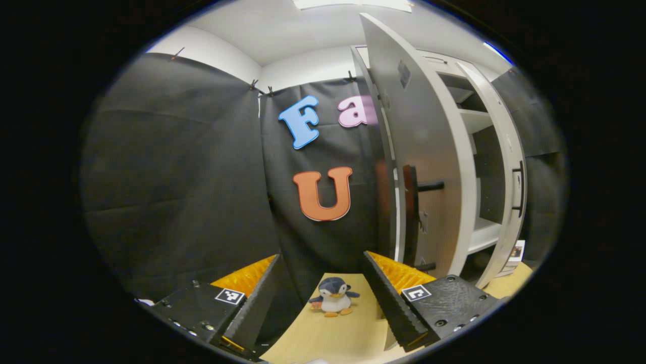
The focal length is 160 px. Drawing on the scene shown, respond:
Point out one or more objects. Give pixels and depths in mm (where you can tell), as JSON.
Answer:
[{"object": "plush penguin", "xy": [333, 297], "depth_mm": 442}, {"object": "white shelves", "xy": [482, 235]}, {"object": "table", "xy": [328, 338]}]

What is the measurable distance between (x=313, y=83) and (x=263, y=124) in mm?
446

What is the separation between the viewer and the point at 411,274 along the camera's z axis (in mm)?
87

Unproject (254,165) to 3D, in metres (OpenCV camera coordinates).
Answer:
(-0.365, -0.118, 0.811)

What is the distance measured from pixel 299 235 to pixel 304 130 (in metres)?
0.695

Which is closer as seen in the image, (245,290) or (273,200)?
(245,290)

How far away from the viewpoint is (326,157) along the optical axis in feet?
2.836

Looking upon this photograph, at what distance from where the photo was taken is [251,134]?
2.608ft

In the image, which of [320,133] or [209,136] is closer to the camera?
[209,136]

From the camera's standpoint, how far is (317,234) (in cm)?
88.4

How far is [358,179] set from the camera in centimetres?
83.9

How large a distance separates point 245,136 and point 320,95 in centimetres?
52.5

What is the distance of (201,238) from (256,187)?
422 mm

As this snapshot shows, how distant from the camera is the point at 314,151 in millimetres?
874

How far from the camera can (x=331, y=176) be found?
0.864 metres

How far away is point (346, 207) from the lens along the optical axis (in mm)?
852

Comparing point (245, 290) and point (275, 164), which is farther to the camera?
point (275, 164)

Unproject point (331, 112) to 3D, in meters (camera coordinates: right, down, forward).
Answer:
(0.053, -0.469, 0.845)
